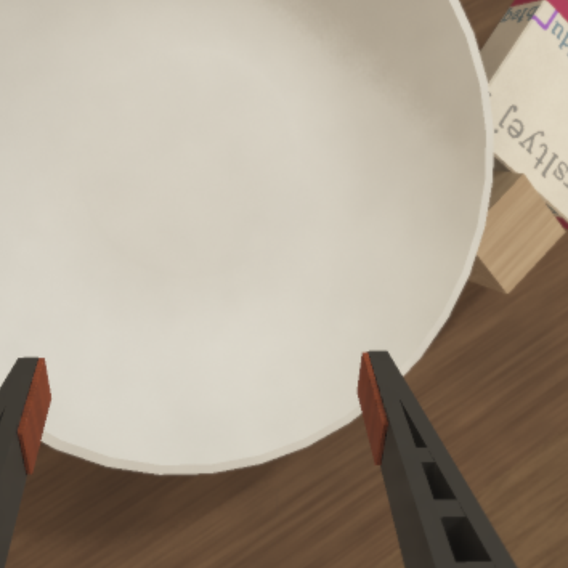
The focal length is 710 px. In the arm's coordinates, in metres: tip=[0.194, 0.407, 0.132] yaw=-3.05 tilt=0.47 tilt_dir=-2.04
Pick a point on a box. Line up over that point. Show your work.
Box: pixel (562, 103)
Spot straight below the gripper: (125, 270)
Error right in the picture ~ 0.161 m
Error up in the picture ~ 0.057 m
Picture right, in the arm's axes = (cos(yaw), sin(yaw)) = (cos(-3.05), sin(-3.05)) = (-0.996, -0.091)
Picture up, in the arm's axes = (-sin(yaw), cos(yaw)) = (0.091, -0.996)
Move = error right * picture right + error up * picture up = 0.161 * (-0.996, -0.091) + 0.057 * (0.091, -0.996) = (-0.155, -0.071) m
New position = tip + move = (0.194, 0.407) + (-0.155, -0.071) = (0.039, 0.336) m
Length of the move = sqrt((-0.155)**2 + (-0.071)**2) = 0.170 m
Lined up to begin with (within 0.02 m)? 0.170 >= 0.02, so no
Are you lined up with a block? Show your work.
Block: pixel (512, 233)
Spot straight below the gripper: (125, 270)
Error right in the picture ~ 0.135 m
Error up in the picture ~ 0.010 m
Picture right, in the arm's axes = (cos(yaw), sin(yaw)) = (cos(-3.05), sin(-3.05)) = (-0.996, -0.091)
Picture up, in the arm's axes = (-sin(yaw), cos(yaw)) = (0.091, -0.996)
Move = error right * picture right + error up * picture up = 0.135 * (-0.996, -0.091) + 0.010 * (0.091, -0.996) = (-0.134, -0.022) m
New position = tip + move = (0.194, 0.407) + (-0.134, -0.022) = (0.060, 0.385) m
Length of the move = sqrt((-0.134)**2 + (-0.022)**2) = 0.136 m
Lined up (within 0.02 m)? 0.136 >= 0.02, so no
